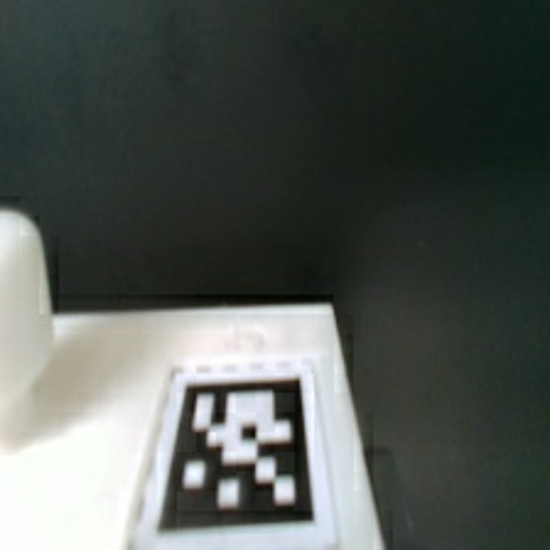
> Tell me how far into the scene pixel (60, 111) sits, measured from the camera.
about 104 millimetres
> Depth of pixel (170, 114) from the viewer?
about 105 millimetres
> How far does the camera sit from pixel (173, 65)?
about 102 millimetres
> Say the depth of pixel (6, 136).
about 104 millimetres
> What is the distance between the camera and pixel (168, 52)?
about 102 millimetres
